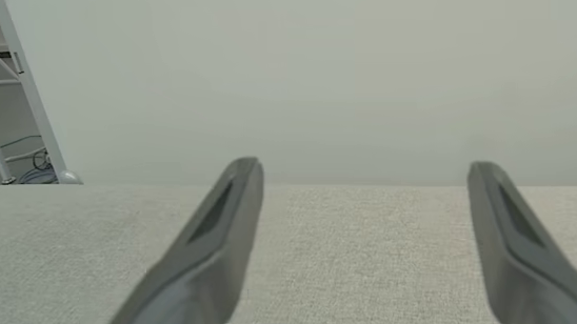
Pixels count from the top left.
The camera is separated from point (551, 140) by 64.3 centimetres.
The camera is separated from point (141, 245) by 44.6 centimetres.
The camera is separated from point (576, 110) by 61.5 centimetres.
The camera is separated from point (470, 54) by 62.5 centimetres.
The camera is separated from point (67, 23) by 79.7 centimetres.
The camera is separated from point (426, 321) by 31.2 centimetres.
